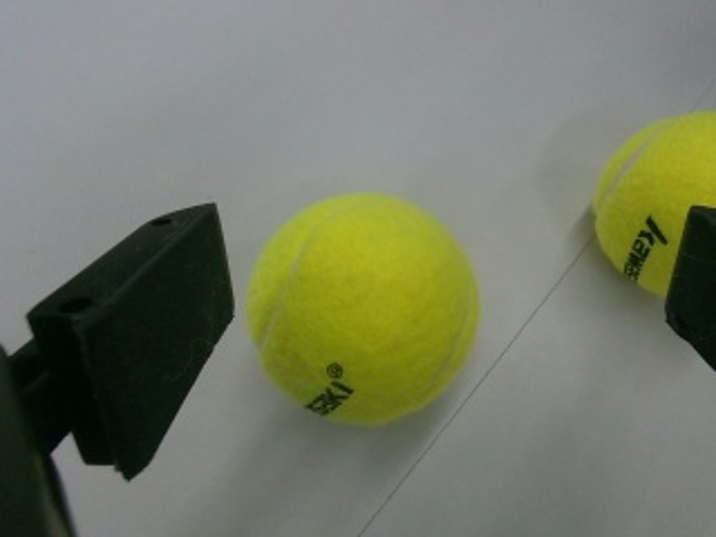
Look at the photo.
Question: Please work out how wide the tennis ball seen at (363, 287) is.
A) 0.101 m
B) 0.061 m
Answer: B)

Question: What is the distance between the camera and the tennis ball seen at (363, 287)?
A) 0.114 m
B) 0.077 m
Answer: A)

